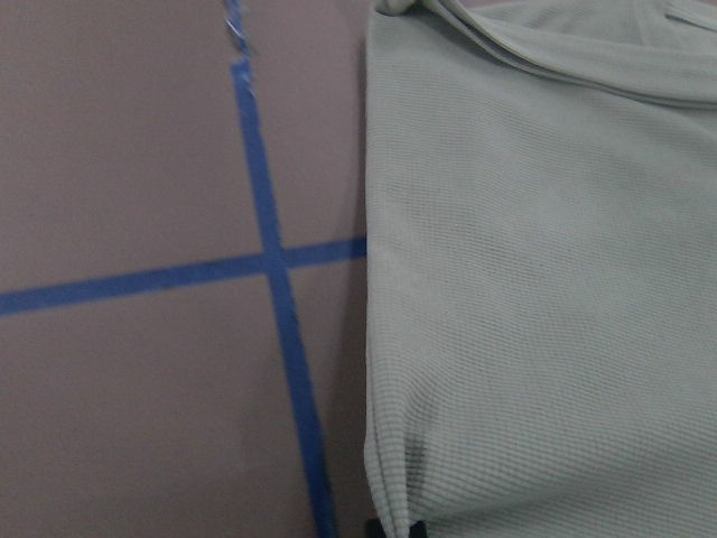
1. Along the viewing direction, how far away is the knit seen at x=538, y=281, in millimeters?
Looks like 237 millimeters.
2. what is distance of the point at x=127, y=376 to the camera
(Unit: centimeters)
Depth: 21.2 centimeters.
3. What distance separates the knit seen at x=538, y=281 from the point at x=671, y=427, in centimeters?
Looks like 7.8 centimeters.
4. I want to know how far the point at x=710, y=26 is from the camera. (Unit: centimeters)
I'd say 31.0 centimeters.
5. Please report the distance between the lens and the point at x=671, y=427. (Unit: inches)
It's roughly 8.2 inches from the lens.
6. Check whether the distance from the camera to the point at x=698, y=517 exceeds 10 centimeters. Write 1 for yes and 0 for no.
1
